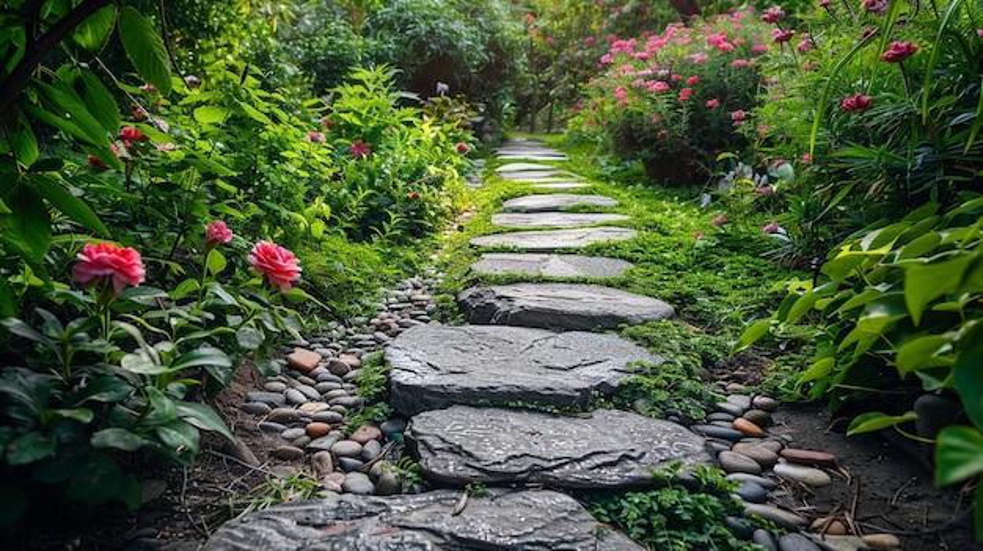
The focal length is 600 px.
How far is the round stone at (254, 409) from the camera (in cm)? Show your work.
Edges: (240, 408), (271, 408)
True size ≈ 8.4 cm
Size in the image = 271 - 240 = 31 px
Distance from the camera = focal length * true size / size in the image = 600 * 8.4 / 31 = 162.6 cm
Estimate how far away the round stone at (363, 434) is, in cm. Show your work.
Edges: (349, 438), (379, 429)
True size ≈ 8.3 cm
Size in the image = sqrt((379 - 349)^2 + (438 - 429)^2) = 31 px
Distance from the camera = focal length * true size / size in the image = 600 * 8.3 / 31 = 160.6 cm
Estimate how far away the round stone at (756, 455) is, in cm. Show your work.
Edges: (737, 443), (776, 463)
True size ≈ 10.5 cm
Size in the image = sqrt((776 - 737)^2 + (463 - 443)^2) = 44 px
Distance from the camera = focal length * true size / size in the image = 600 * 10.5 / 44 = 143.2 cm
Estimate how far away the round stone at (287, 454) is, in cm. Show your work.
Edges: (270, 453), (304, 453)
True size ≈ 8.4 cm
Size in the image = 304 - 270 = 34 px
Distance from the camera = focal length * true size / size in the image = 600 * 8.4 / 34 = 148.2 cm
